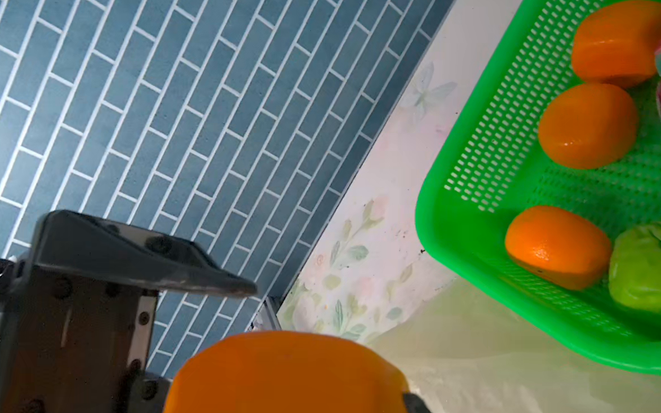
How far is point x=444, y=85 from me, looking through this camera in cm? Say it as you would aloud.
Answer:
sixty-five centimetres
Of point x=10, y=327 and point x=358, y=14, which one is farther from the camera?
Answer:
point x=358, y=14
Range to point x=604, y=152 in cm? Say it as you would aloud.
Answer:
thirty-seven centimetres
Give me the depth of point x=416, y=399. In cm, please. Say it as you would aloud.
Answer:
ten centimetres
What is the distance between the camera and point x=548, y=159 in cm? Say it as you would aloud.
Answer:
forty-five centimetres
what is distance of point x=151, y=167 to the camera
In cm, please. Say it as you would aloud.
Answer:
sixty-six centimetres
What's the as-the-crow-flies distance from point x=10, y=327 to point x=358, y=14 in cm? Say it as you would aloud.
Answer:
seventy-three centimetres
